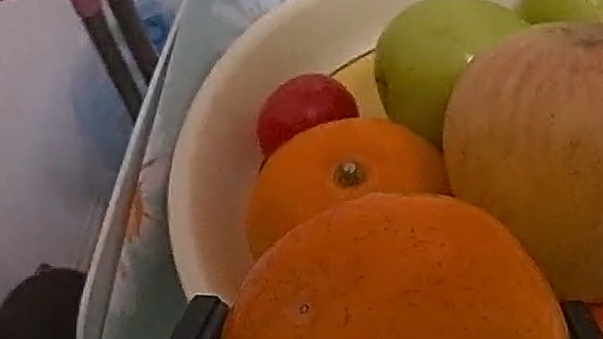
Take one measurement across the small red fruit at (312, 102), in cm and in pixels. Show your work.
Real size ≈ 3.0 cm
Opposite edges: (256, 128), (346, 87)
Size in the image = √((346 − 256)² + (128 − 87)²) = 99 px
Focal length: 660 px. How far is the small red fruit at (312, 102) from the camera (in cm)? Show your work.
Distance = focal length × real size / size in the image = 660 × 3.0 / 99 = 20.0 cm
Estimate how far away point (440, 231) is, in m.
0.099
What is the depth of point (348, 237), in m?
0.100
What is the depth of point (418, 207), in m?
0.104
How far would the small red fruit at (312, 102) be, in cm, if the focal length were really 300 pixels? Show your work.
Distance = focal length × real size / size in the image = 300 × 3.0 / 99 = 9.1 cm
